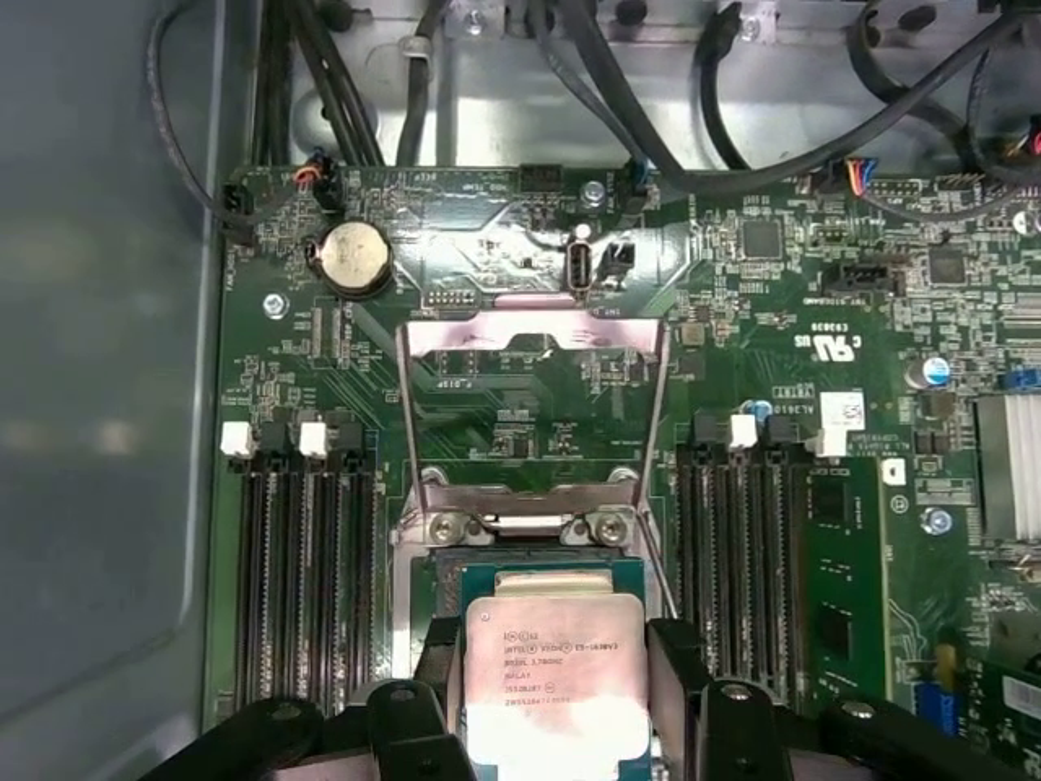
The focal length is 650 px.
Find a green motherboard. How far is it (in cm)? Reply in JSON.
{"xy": [765, 324], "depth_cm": 19.4}
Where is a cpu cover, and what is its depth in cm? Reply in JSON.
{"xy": [532, 331], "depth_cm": 14.1}
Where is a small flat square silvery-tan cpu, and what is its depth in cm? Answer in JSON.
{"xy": [553, 674], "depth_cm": 15.2}
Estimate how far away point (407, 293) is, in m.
0.192
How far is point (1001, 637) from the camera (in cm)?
16.1
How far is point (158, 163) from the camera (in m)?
0.159
